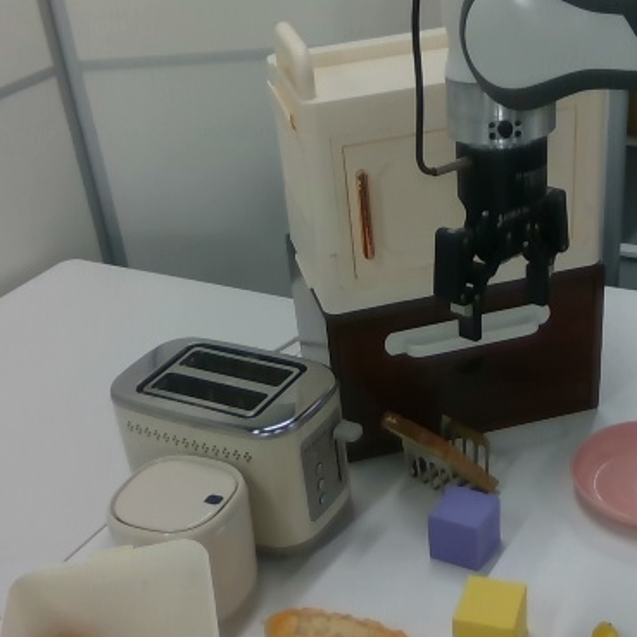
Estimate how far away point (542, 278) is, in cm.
95.2
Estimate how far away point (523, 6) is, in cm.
66.4
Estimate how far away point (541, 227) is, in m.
0.952
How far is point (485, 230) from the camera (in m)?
0.872
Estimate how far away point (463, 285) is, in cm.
87.2
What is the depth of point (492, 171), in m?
0.844
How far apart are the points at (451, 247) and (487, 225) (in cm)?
3.9
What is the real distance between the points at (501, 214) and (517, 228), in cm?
2.6
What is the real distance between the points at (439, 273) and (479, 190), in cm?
7.5
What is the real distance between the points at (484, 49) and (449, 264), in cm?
21.4
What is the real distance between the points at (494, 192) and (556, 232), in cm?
11.2
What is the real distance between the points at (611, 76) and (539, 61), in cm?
4.7
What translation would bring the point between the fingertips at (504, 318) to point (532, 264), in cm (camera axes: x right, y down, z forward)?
2.6, -4.9, 1.1
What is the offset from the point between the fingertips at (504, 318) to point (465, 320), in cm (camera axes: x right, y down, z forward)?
-4.0, 0.4, -4.4
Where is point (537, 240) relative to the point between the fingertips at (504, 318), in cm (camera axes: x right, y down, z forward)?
2.4, -6.5, -3.0
